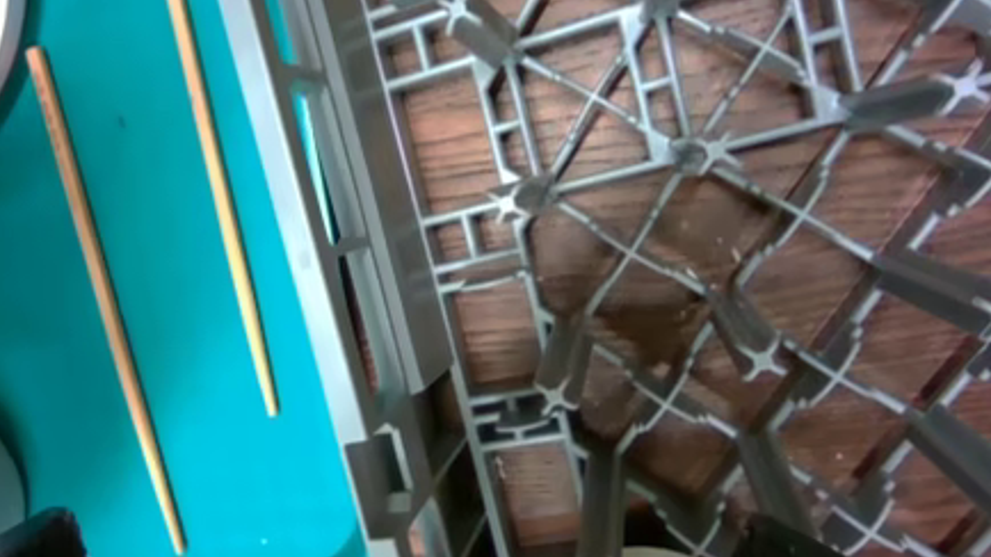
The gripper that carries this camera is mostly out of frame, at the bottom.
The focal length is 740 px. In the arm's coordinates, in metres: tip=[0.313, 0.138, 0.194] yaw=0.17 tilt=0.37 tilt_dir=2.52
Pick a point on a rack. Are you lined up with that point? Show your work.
Rack: at (708, 172)
Going straight down, the gripper lands at: (542, 294)
Error right in the picture ≈ 0.055 m
Error up in the picture ≈ 0.045 m
Picture right, in the arm's axes = (cos(yaw), sin(yaw)) = (cos(0.17), sin(0.17)) = (0.986, 0.169)
Picture up, in the arm's axes = (-sin(yaw), cos(yaw)) = (-0.169, 0.986)
Move = error right * picture right + error up * picture up = 0.055 * (0.986, 0.169) + 0.045 * (-0.169, 0.986) = (0.047, 0.054) m
New position = tip + move = (0.313, 0.138) + (0.047, 0.054) = (0.360, 0.192) m
Length of the move = sqrt(0.047^2 + 0.054^2) = 0.072 m
Lined up (within 0.02 m)? 0.072 >= 0.02, so no
